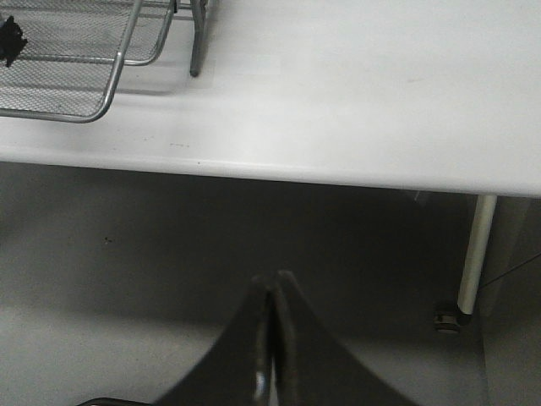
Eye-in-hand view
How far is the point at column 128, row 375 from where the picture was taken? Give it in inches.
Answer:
40.7 in
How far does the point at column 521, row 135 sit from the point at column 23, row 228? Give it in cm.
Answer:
125.7 cm
